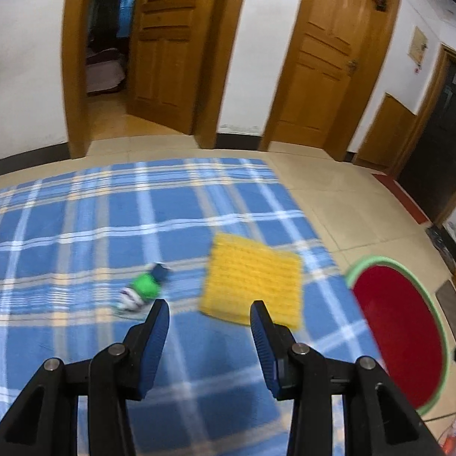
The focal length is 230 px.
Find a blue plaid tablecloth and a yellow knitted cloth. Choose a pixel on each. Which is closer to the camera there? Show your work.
Blue plaid tablecloth: pixel (66, 231), depth: about 19.9 cm
Yellow knitted cloth: pixel (251, 284), depth: about 17.7 cm
Comparison: 17.7 < 19.9
Answer: yellow knitted cloth
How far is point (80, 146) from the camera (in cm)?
118.9
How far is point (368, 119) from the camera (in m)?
1.531
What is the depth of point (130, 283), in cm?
17.9
